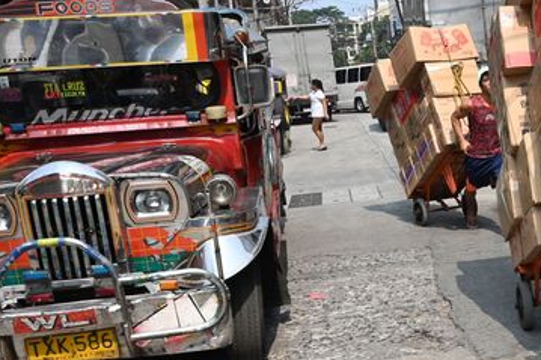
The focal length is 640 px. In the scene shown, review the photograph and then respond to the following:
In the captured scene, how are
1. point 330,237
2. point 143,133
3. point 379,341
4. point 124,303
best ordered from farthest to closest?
point 330,237 > point 143,133 > point 379,341 > point 124,303

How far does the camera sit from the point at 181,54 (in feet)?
15.7

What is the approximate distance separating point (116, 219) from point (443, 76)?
442cm

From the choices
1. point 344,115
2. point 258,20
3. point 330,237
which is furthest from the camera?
point 258,20

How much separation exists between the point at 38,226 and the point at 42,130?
147 centimetres

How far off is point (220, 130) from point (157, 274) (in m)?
1.81

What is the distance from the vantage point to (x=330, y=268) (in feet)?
20.0

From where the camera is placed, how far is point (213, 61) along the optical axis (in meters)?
4.88

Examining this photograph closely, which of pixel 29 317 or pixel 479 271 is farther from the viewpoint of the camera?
pixel 479 271

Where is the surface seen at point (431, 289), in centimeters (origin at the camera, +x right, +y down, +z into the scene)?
(130, 88, 514)

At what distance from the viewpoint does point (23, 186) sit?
368 centimetres

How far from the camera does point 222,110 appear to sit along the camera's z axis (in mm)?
4971

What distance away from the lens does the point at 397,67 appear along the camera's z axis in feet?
25.0

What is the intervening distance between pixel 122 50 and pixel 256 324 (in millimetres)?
2244

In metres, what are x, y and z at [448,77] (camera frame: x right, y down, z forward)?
(1.95, -1.12, 6.89)

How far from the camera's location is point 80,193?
3660 millimetres

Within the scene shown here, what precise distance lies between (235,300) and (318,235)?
3.61 metres

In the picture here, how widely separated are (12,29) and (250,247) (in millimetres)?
2491

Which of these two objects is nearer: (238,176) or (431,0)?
(238,176)

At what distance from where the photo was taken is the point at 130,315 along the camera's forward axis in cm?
349

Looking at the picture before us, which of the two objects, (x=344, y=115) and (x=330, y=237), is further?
(x=344, y=115)

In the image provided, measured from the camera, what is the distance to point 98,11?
4823 mm

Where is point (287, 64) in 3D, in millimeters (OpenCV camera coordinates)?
(655, -4558, 25127)
